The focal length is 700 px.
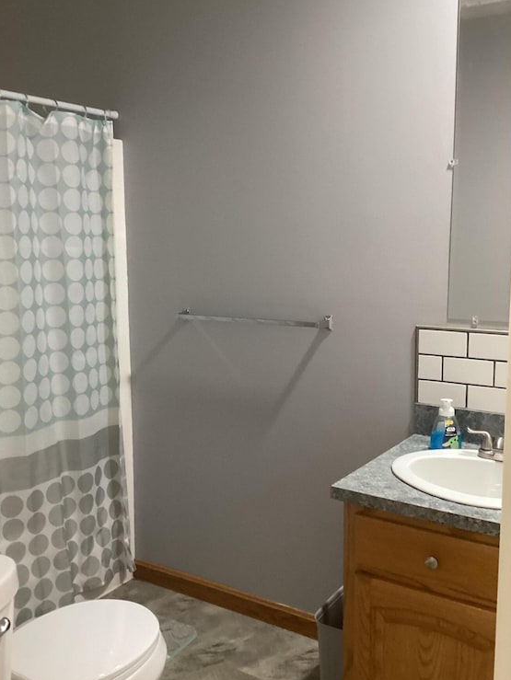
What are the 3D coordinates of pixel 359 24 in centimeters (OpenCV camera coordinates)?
(31, -95, 212)

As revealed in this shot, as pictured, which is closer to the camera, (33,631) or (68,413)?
(33,631)

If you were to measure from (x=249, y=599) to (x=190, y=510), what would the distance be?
403mm

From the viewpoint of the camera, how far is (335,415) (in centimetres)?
232

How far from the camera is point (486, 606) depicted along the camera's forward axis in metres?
1.55

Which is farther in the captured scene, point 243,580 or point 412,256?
point 243,580

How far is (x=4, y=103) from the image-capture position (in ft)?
7.39

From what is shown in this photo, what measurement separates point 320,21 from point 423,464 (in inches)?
54.4

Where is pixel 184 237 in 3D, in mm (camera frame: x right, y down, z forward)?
(-261, -376, 2588)

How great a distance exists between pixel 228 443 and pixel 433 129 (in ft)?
4.23

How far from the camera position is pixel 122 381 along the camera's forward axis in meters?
2.80

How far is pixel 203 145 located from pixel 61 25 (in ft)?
2.75

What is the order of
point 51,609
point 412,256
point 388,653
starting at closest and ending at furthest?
1. point 388,653
2. point 412,256
3. point 51,609

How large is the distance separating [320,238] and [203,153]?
0.56m

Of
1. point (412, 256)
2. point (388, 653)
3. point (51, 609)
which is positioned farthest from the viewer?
point (51, 609)

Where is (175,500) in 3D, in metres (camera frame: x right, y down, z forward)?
(-0.32, 0.63, 2.77)

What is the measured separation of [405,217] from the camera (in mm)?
2112

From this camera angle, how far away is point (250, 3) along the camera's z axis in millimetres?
2325

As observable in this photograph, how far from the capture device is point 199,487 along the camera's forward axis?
269cm

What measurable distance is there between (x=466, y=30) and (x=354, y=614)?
1.59 m

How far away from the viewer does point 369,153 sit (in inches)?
84.8

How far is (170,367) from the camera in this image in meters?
2.70

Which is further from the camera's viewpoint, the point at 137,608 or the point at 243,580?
the point at 243,580
